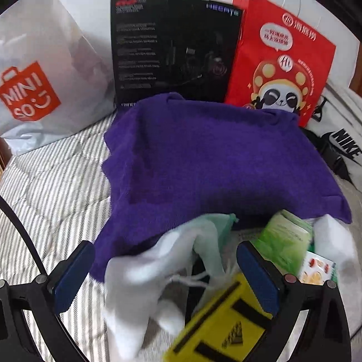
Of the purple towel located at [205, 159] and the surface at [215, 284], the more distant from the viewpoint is the purple towel located at [205, 159].
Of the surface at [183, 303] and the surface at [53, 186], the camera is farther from the surface at [53, 186].
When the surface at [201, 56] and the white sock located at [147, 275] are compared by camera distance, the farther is the surface at [201, 56].
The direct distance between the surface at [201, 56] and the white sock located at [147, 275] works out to 31.0 centimetres.
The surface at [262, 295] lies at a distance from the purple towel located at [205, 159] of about 18.7 centimetres.
